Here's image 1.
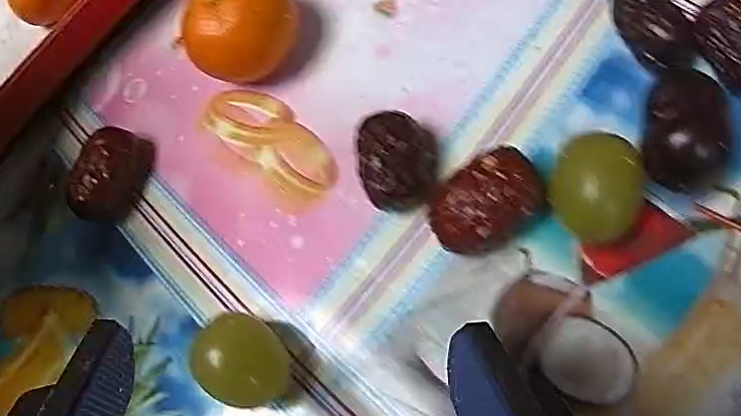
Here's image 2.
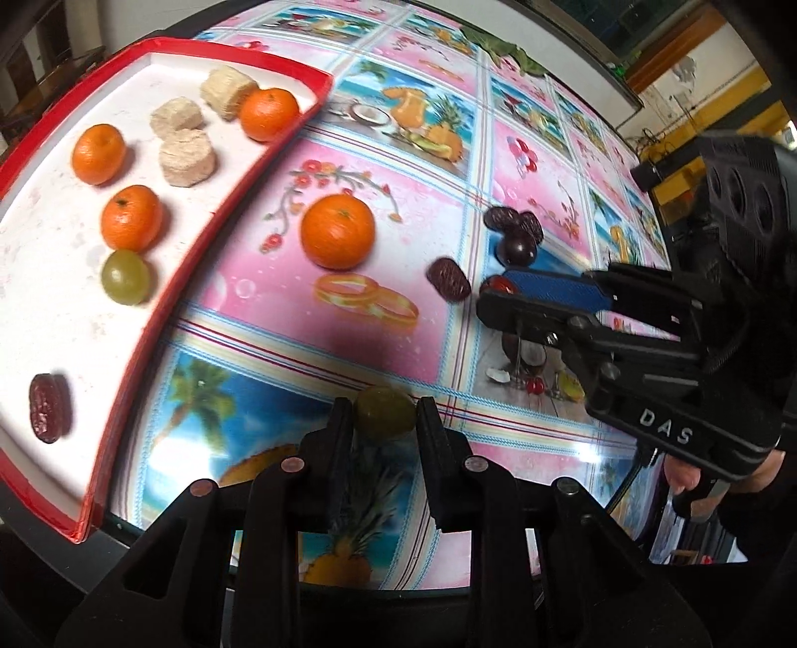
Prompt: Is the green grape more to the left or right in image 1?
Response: left

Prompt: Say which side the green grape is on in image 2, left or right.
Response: left

